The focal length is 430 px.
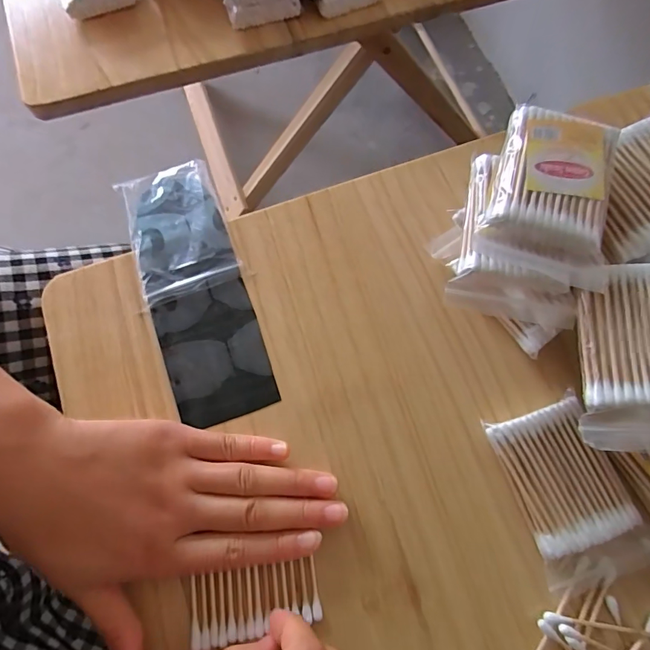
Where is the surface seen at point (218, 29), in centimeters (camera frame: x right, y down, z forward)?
(-8.7, -24.1, 35.0)

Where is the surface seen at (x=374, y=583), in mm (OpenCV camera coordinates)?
(27, 139, 230)

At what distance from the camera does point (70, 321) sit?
277mm

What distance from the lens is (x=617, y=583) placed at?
226 mm

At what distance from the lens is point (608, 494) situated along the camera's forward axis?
228 millimetres

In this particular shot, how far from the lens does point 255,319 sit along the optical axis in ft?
0.899

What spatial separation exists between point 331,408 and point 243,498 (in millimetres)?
69

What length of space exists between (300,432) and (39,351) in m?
0.197

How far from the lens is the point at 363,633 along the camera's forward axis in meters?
0.224

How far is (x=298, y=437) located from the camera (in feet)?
0.827

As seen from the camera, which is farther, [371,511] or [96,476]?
[371,511]

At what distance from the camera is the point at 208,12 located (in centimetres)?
35.9

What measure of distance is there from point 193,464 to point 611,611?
0.232 metres

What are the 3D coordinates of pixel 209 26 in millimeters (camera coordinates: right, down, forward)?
(-95, -246, 353)

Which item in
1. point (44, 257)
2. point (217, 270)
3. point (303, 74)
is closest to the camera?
point (217, 270)

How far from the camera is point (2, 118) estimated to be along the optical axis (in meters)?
1.005

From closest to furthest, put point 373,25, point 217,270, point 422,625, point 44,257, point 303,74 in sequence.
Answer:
point 422,625 → point 217,270 → point 44,257 → point 373,25 → point 303,74

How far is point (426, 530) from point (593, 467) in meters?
0.096

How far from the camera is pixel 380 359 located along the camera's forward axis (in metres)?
0.264

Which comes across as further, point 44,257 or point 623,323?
point 44,257

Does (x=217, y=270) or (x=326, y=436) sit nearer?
(x=326, y=436)

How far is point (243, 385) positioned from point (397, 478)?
10.5 centimetres

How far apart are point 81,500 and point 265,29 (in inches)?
14.20
